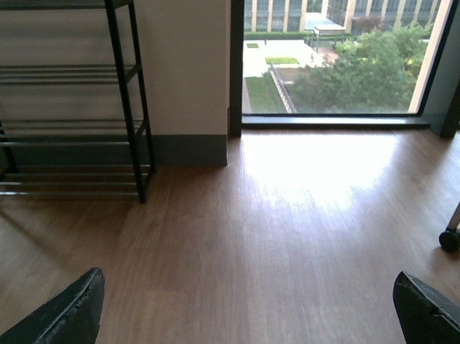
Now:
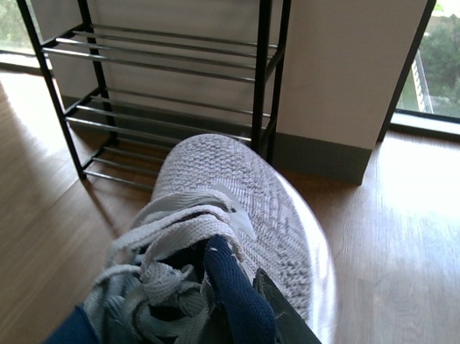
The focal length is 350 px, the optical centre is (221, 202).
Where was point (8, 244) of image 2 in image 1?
out of view
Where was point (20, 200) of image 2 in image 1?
out of view
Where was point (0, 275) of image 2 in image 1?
out of view
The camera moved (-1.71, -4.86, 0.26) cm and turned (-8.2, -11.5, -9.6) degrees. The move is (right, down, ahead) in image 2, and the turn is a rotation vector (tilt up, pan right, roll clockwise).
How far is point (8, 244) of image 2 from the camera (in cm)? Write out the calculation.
In image 1: out of view, so can't triangulate
Estimated depth ≈ 82.3 cm
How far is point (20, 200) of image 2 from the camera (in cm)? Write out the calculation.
In image 1: out of view, so can't triangulate
Estimated depth ≈ 94.1 cm
